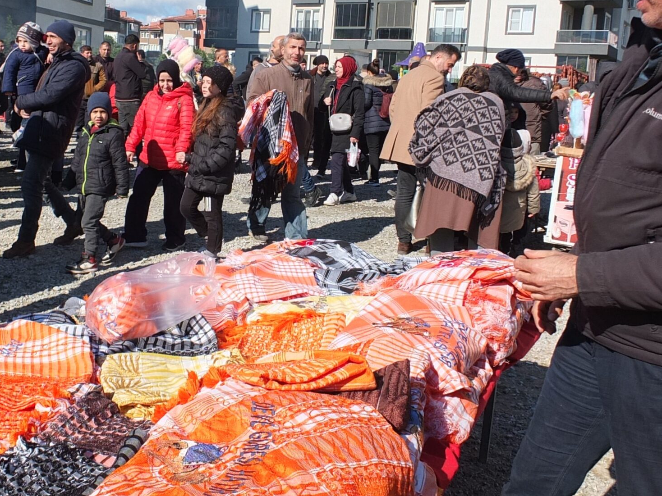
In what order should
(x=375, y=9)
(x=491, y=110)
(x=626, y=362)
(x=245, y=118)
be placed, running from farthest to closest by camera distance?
(x=375, y=9) > (x=245, y=118) > (x=491, y=110) > (x=626, y=362)

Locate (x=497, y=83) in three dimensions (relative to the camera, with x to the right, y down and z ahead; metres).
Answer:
(1.43, -1.43, 6.80)

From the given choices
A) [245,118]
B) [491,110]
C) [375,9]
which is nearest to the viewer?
[491,110]

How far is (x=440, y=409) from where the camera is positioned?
267cm

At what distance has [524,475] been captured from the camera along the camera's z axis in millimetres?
2445

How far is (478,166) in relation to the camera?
6.05 metres

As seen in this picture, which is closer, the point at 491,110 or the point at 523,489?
the point at 523,489

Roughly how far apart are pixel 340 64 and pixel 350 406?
9.59 metres

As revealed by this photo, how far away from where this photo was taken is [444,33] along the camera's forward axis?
44.2 metres

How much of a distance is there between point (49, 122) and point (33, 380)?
403cm

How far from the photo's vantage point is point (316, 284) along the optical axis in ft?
12.1

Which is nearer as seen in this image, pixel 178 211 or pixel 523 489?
pixel 523 489

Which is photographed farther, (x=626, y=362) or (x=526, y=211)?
(x=526, y=211)

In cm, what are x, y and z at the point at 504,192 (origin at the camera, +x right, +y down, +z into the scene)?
(142, -47, 657)

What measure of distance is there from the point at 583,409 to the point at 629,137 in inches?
31.1

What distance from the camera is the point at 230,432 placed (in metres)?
2.06

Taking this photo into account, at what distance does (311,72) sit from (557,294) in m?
9.23

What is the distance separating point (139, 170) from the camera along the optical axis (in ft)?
23.7

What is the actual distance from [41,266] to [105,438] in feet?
15.1

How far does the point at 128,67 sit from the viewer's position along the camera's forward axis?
10.7 m

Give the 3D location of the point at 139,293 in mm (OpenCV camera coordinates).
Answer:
(-740, 176, 2965)

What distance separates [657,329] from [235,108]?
201 inches

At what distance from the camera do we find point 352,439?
6.45ft
